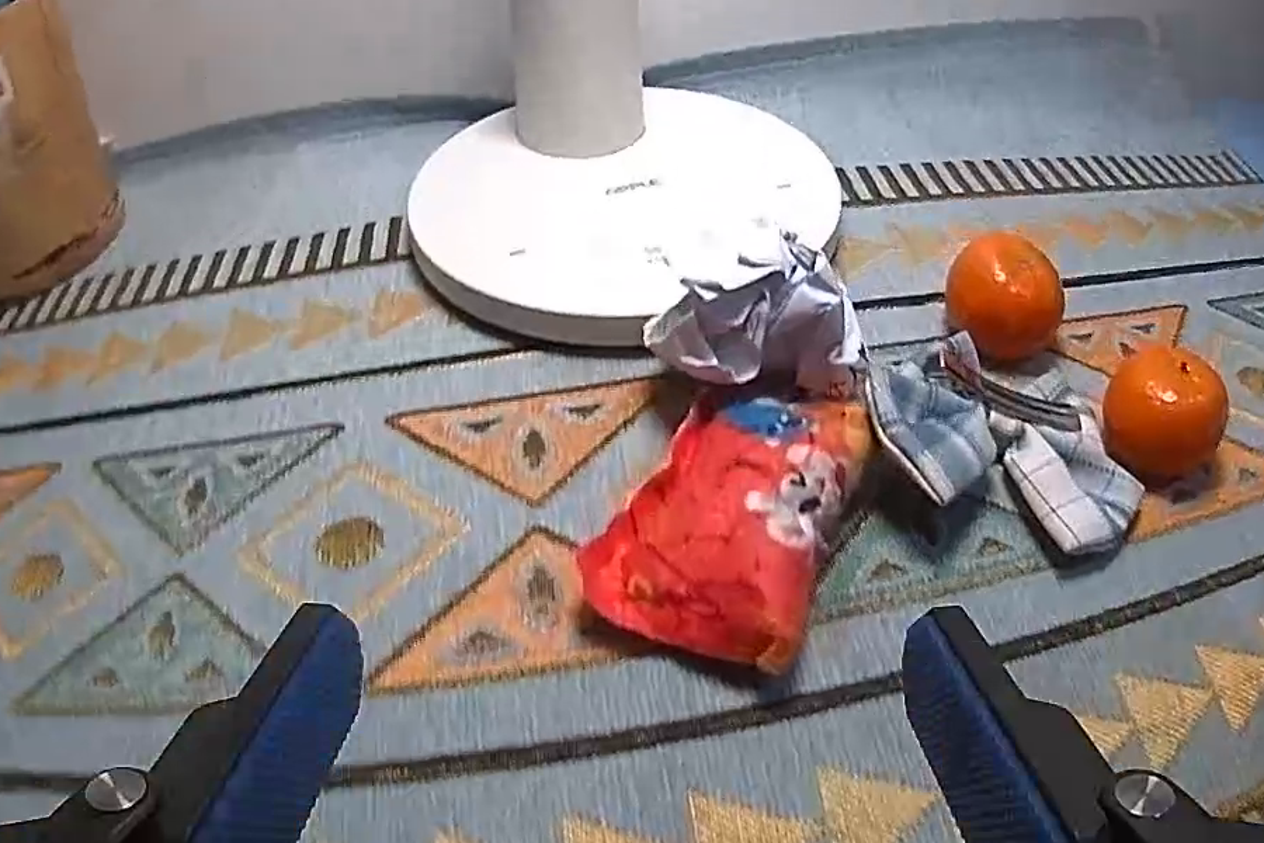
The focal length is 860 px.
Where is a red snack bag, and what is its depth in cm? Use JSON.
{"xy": [715, 555], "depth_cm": 18.8}
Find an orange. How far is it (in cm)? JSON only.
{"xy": [1003, 290], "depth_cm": 24.4}
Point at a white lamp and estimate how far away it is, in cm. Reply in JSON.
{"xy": [559, 219], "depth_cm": 29.3}
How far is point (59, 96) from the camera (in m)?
0.282
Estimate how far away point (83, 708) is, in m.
0.178
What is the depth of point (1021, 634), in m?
0.190
